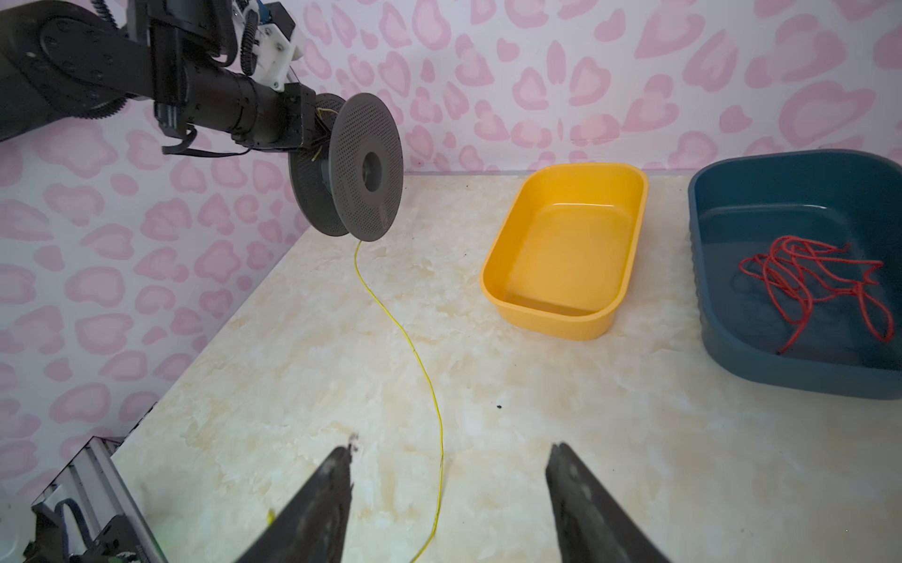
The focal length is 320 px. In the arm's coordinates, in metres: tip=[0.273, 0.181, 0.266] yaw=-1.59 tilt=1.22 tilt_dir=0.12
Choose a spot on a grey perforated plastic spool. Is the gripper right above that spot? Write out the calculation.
Grey perforated plastic spool: pixel (364, 130)
Spot straight below the gripper: (548, 541)
Gap right in the picture ~ -0.138 m
Gap up in the picture ~ 0.419 m
Picture right, in the arm's axes = (cos(yaw), sin(yaw)) = (cos(-1.59), sin(-1.59)) = (-0.019, -1.000)
Picture up, in the arm's axes = (-sin(yaw), cos(yaw)) = (1.000, -0.019)
Move = gap right * picture right + gap up * picture up = -0.138 * (-0.019, -1.000) + 0.419 * (1.000, -0.019) = (0.422, 0.130) m
Target = tip + move = (0.273, 0.181) + (0.422, 0.130) = (0.695, 0.311) m
Length of the move = sqrt(0.422**2 + 0.130**2) = 0.442 m
Lined up (within 0.02 m)? 0.442 >= 0.02, so no
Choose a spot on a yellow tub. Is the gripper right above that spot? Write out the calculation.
Yellow tub: pixel (559, 262)
Spot straight below the gripper: (548, 541)
Gap right in the picture ~ 0.077 m
Gap up in the picture ~ 0.287 m
Picture right, in the arm's axes = (cos(yaw), sin(yaw)) = (cos(-1.59), sin(-1.59)) = (-0.019, -1.000)
Picture up, in the arm's axes = (-sin(yaw), cos(yaw)) = (1.000, -0.019)
Move = gap right * picture right + gap up * picture up = 0.077 * (-0.019, -1.000) + 0.287 * (1.000, -0.019) = (0.286, -0.082) m
Target = tip + move = (0.273, 0.181) + (0.286, -0.082) = (0.559, 0.099) m
Length of the move = sqrt(0.286**2 + (-0.082)**2) = 0.298 m
Lined up (within 0.02 m)? 0.298 >= 0.02, so no
